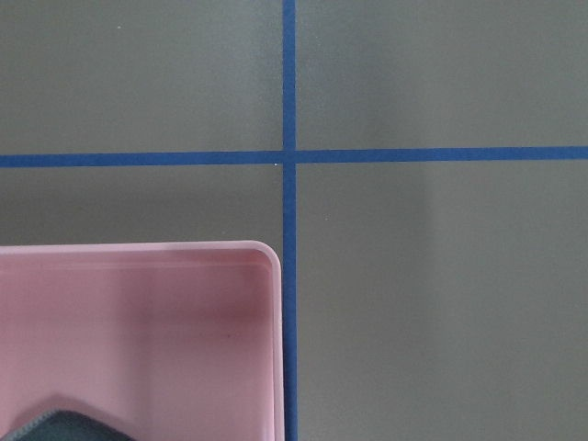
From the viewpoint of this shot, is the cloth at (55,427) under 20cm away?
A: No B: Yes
A: No
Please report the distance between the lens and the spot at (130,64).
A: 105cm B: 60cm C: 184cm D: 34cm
D: 34cm
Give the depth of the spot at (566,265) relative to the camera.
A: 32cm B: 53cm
A: 32cm
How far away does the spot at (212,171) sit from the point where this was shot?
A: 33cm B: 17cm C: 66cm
A: 33cm
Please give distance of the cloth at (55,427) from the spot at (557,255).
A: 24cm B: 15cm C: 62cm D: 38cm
D: 38cm
